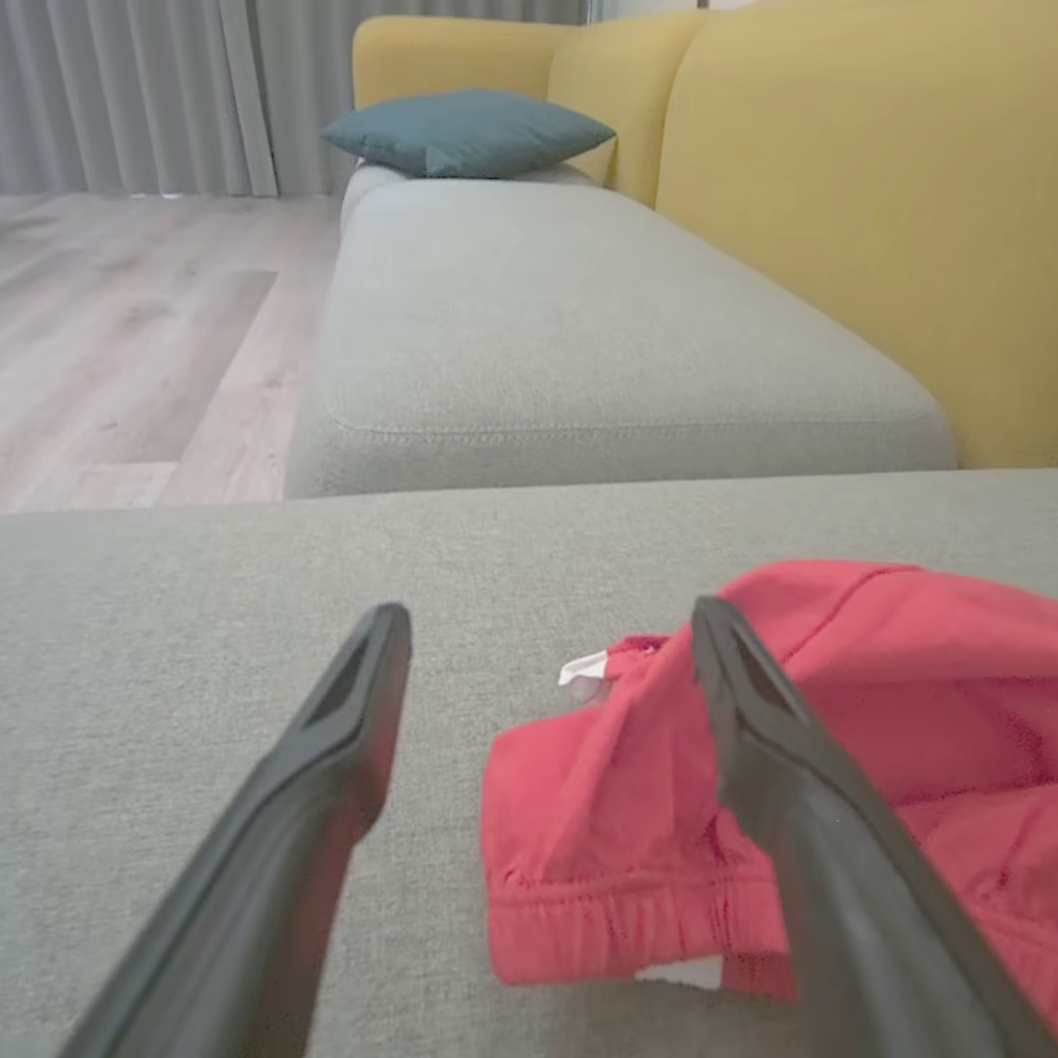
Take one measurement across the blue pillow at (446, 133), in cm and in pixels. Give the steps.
Real size ~ 65.4 cm
Endpoints: (324, 133), (613, 133)
Size in pixels = 613 - 324 = 289 px
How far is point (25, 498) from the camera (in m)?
1.027
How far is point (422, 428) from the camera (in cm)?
52.5
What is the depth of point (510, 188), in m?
1.291
